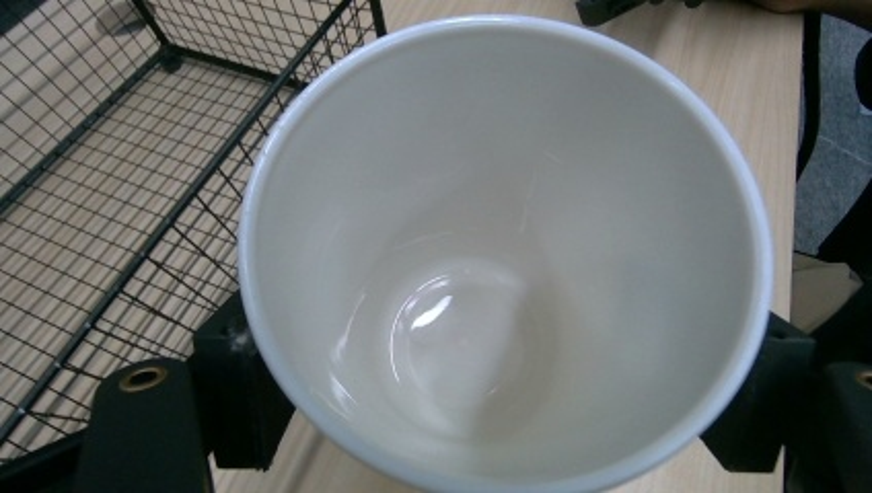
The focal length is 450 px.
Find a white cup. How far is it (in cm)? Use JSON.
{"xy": [504, 255], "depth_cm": 12.0}
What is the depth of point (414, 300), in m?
0.129
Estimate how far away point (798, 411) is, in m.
0.069
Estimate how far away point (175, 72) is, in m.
0.335
